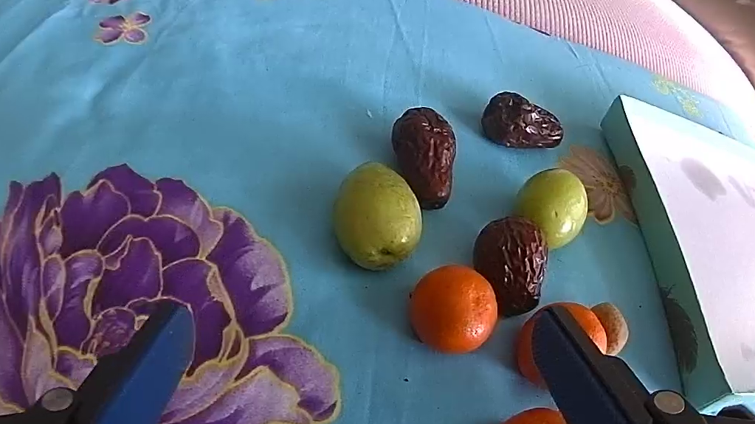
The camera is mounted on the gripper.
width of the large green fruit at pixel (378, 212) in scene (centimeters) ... 3.6
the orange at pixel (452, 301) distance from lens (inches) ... 6.4
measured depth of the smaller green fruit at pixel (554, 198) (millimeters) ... 208
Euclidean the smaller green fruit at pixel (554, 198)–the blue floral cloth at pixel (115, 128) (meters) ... 0.227
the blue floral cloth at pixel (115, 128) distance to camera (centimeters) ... 21.3
